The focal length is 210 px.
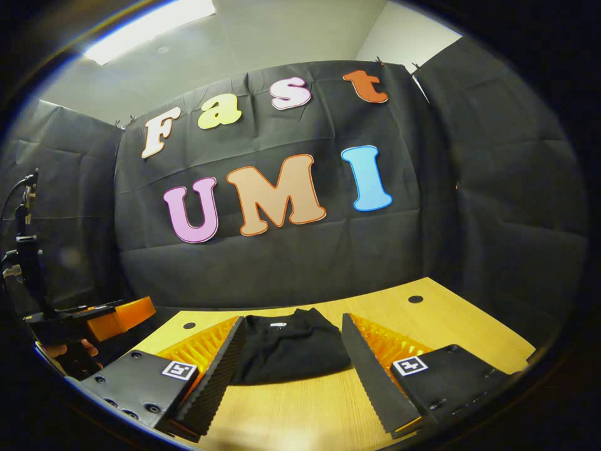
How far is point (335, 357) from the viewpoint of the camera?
1.256ft

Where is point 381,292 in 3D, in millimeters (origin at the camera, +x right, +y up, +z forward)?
(323, -285, 724)

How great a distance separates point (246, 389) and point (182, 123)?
1.250 metres

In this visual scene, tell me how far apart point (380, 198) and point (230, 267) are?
66.2cm

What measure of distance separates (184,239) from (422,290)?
1002 mm

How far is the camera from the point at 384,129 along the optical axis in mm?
770

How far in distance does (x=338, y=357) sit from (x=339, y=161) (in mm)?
745

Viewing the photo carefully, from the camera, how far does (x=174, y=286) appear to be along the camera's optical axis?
30.62 inches

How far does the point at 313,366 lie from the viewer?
35.6 cm

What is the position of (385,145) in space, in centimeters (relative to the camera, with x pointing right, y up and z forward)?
(36.1, 38.9, 76.6)

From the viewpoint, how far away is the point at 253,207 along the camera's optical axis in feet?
2.554

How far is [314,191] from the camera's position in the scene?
2.539ft

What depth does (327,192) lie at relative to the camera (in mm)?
772

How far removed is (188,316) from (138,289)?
38.9cm

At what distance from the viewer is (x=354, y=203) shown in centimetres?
76.2

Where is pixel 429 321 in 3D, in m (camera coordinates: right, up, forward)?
(0.387, -0.299, 0.453)

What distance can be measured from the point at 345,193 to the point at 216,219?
51.8 centimetres

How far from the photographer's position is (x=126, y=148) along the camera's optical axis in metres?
0.822
